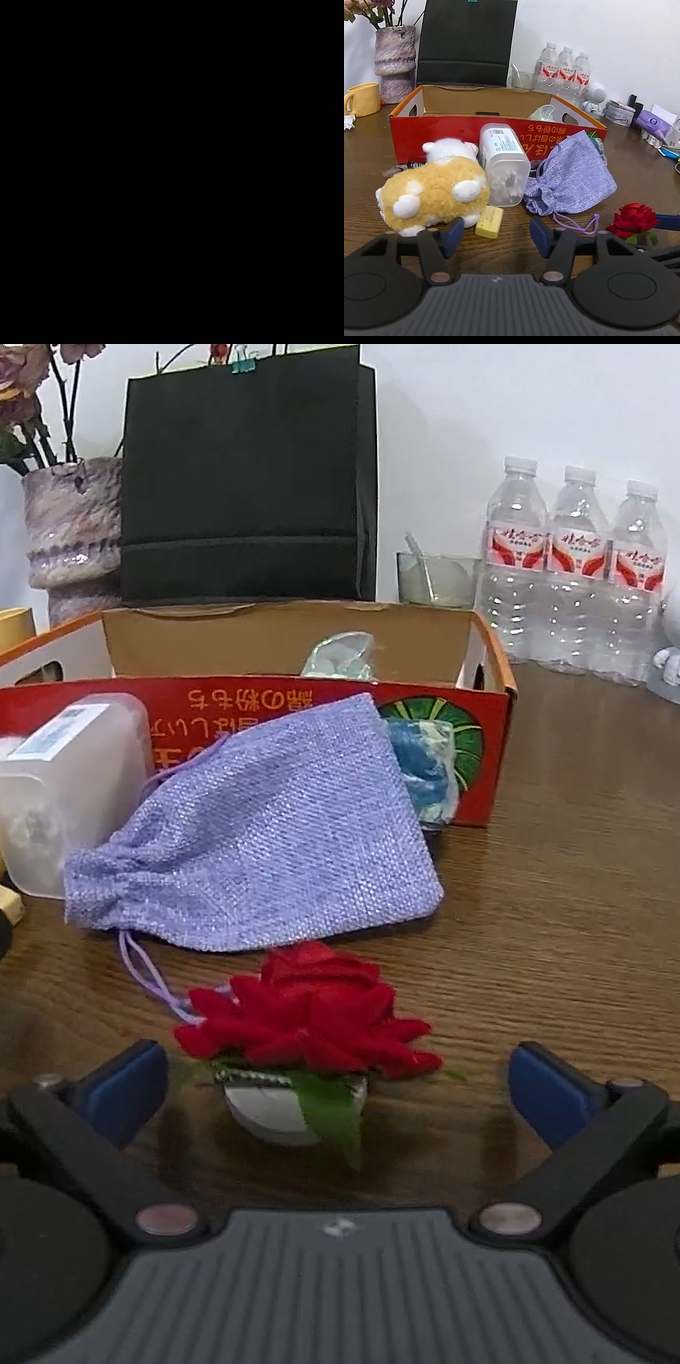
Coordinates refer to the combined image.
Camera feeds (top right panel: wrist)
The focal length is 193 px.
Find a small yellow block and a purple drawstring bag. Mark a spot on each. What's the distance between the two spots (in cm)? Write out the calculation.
Small yellow block: at (489, 222), depth ≈ 17.7 cm
Purple drawstring bag: at (570, 178), depth ≈ 23.5 cm
Offset across the image ≈ 10.9 cm
Depth offset = 23.5 − 17.7 = 5.8 cm
Straight-line distance = √(offset across the image² + depth offset²) = √(10.9² + 5.8²) = 12.3 cm
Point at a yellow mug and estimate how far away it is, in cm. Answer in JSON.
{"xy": [362, 99], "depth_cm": 37.9}
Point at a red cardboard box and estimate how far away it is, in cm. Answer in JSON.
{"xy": [447, 129], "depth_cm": 23.8}
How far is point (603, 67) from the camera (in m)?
0.582
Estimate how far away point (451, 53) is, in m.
0.439
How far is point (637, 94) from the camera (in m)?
0.647
